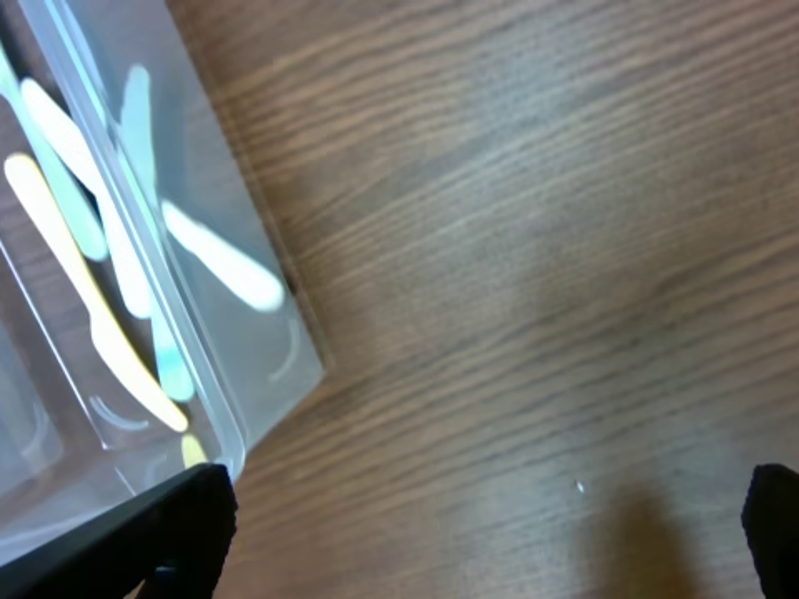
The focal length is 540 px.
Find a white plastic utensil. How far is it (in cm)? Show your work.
Position in the image: (117, 355)
Endpoints: (8, 159), (163, 421)
Size in pixels = √((163 - 8)² + (421 - 159)²) = 304 px
Real size ≈ 16.7 cm
Depth = focal length · real size / size in pixels = 540 · 16.7 / 304 = 29.7 cm
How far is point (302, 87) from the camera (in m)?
0.268
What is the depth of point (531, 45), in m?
0.245
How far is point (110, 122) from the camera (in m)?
0.285
